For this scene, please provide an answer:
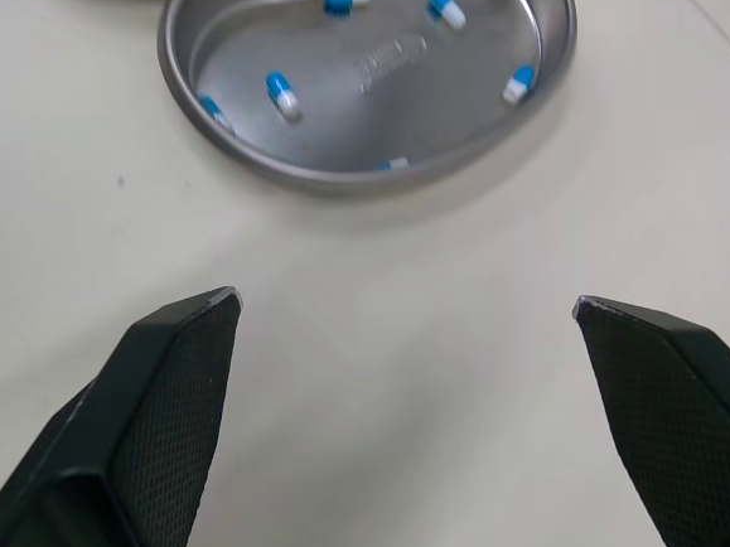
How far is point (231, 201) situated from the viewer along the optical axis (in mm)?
182

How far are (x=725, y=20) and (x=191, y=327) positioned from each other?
1.053 feet

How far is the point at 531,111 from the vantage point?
195 millimetres

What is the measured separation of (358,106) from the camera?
0.661 ft

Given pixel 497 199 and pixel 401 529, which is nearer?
pixel 401 529

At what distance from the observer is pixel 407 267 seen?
7.20 inches

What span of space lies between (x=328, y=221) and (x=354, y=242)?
1.3 cm

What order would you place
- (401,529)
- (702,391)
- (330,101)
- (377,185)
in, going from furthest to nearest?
(330,101) → (377,185) → (401,529) → (702,391)

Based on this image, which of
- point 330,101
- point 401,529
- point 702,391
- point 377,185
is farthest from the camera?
point 330,101

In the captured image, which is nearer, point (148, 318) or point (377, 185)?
point (148, 318)

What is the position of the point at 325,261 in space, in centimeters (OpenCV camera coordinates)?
(-1.4, -0.4, 17.9)

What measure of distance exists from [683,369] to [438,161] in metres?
0.125

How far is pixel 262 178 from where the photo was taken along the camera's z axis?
186 mm

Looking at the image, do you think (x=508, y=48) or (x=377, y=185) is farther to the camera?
(x=508, y=48)

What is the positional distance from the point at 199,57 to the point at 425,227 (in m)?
0.107

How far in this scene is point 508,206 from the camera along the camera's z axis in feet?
0.654

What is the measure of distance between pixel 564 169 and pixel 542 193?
1.7 cm

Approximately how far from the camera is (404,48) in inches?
8.43

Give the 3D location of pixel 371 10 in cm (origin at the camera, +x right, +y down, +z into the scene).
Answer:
(0.3, -11.6, 21.6)

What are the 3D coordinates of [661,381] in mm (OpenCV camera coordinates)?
(44, 16, 72)

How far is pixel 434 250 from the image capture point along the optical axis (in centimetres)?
18.7

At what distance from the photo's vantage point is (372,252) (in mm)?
183
